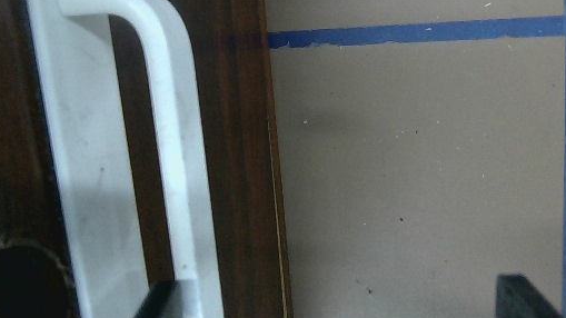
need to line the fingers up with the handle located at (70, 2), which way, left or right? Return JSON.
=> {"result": "left"}
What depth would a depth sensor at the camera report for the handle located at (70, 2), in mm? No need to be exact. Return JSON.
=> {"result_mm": 138}
